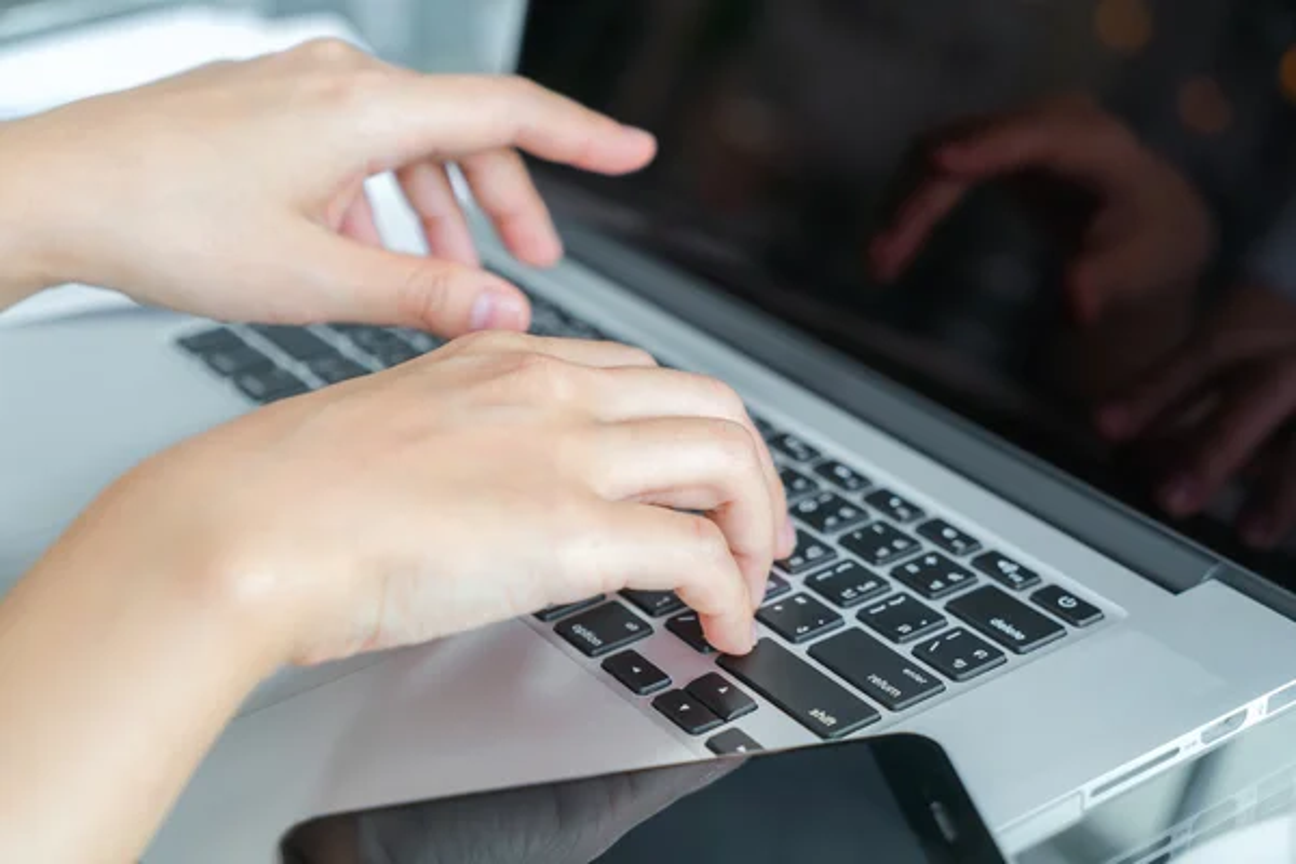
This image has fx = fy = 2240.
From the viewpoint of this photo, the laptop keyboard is 55.7 centimeters away.
